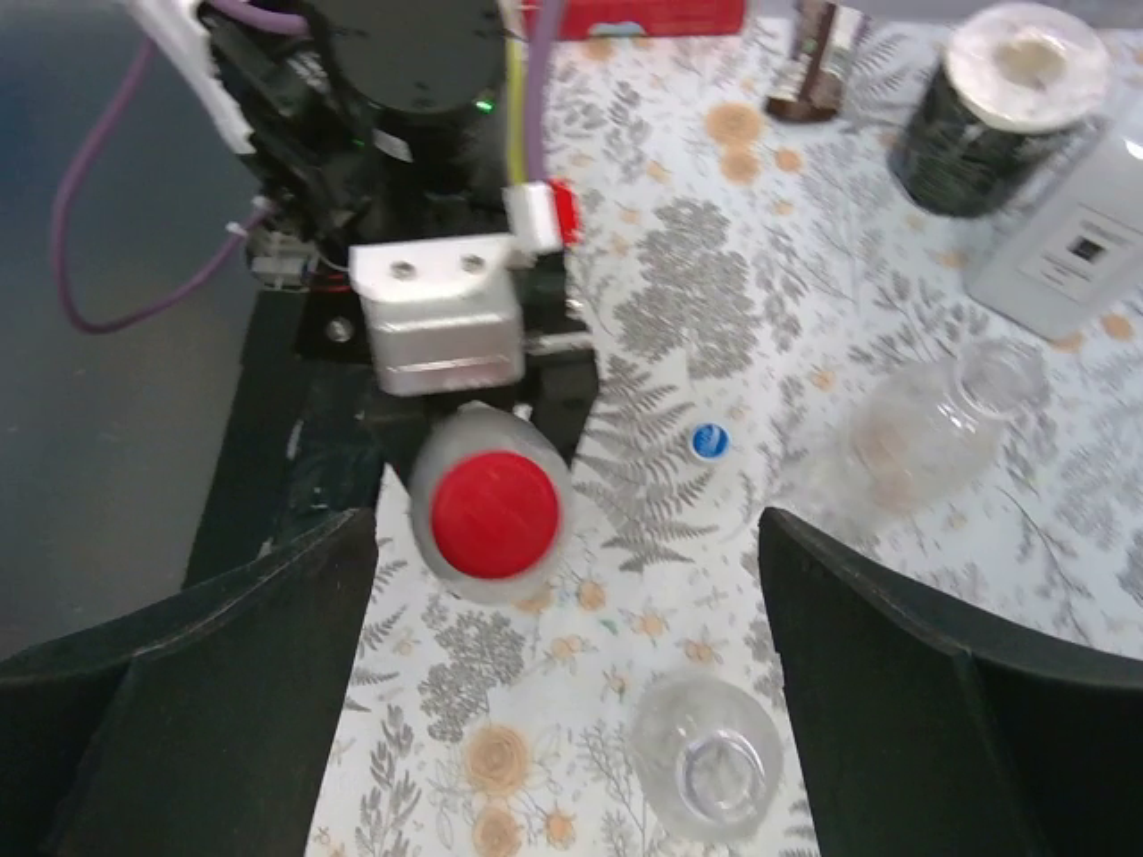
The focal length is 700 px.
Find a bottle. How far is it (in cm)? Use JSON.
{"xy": [704, 745], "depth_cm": 42.7}
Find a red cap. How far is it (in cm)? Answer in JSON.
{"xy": [497, 500], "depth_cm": 16.6}
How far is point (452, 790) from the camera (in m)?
0.43
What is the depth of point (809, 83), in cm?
55.2
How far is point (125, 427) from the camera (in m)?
0.53
